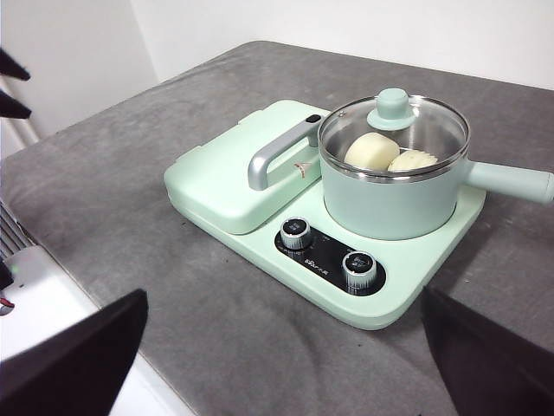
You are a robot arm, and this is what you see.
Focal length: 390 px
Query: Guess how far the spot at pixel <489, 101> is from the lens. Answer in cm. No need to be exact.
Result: approximately 71 centimetres
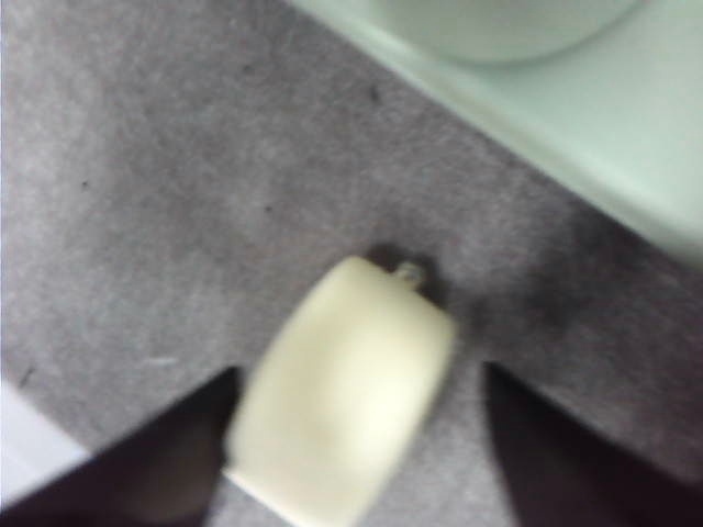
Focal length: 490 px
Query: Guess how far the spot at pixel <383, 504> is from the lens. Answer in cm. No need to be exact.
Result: approximately 14 centimetres
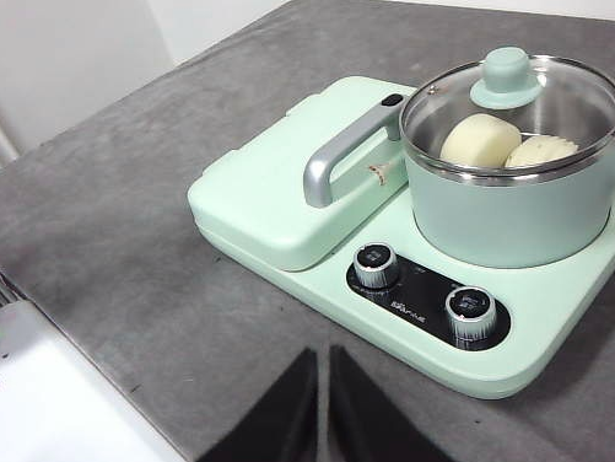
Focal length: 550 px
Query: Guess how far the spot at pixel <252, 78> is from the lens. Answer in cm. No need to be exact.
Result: approximately 90 centimetres
